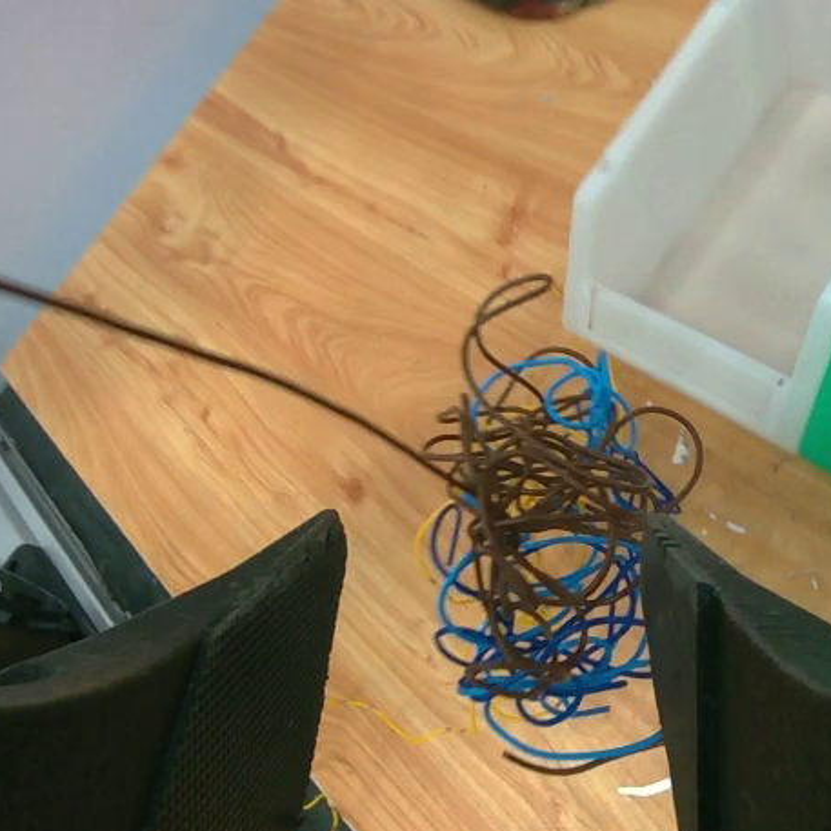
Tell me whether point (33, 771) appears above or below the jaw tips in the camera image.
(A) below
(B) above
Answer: (A)
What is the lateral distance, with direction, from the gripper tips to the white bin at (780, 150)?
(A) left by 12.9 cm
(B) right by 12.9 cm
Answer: (B)
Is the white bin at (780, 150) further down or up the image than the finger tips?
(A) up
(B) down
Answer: (A)
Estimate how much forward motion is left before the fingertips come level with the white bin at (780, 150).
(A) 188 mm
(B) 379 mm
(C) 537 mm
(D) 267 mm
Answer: (D)
